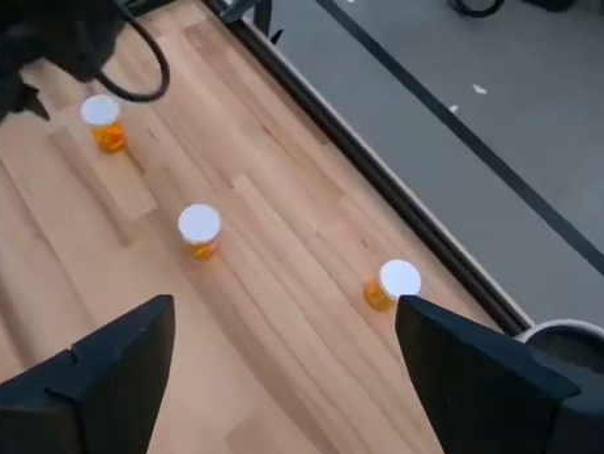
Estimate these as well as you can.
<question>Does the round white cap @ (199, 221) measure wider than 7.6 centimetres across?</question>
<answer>no</answer>
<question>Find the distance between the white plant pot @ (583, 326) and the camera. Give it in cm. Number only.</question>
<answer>37.3</answer>
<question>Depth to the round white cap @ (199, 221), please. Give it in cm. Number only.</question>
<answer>46.5</answer>
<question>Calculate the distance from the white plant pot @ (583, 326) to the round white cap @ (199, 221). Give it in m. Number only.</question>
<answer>0.376</answer>
